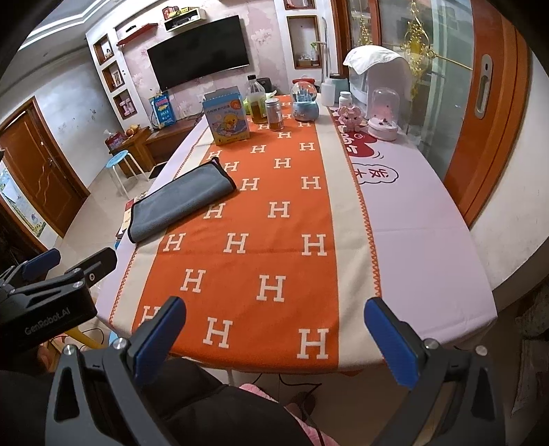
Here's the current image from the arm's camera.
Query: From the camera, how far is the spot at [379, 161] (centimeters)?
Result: It's roughly 51.9 centimetres from the lens.
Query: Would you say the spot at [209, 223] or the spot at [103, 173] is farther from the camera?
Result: That's the spot at [103, 173].
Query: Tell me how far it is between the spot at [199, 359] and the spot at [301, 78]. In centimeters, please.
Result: ~237.5 centimetres
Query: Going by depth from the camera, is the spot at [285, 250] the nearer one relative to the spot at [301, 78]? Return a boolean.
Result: True
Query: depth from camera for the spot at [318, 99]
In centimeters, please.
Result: The camera is 90.5 centimetres from the spot at [318, 99].
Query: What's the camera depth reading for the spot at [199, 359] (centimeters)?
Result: 27.8 centimetres from the camera.
